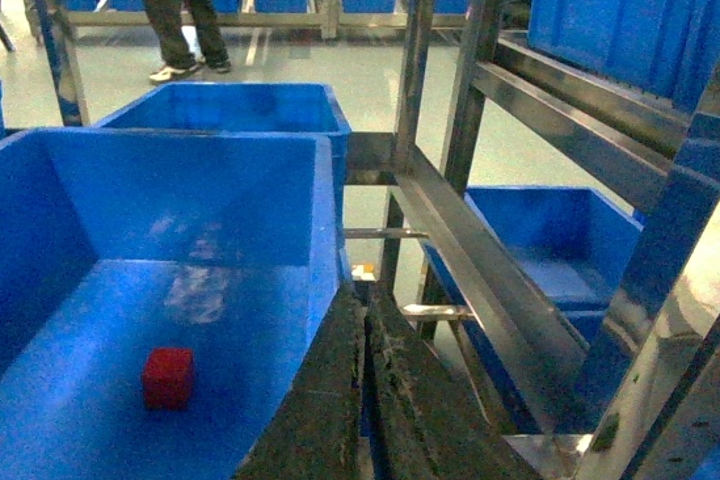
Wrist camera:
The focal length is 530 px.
1. Suppose the image is mirrored so that its top and bottom trade places. Is the crate located at 193,227 then on the right or left side?
left
2. Assuming x increases rightward, does the crate located at 193,227 have a smaller x-coordinate than the image's centre pixel?
yes
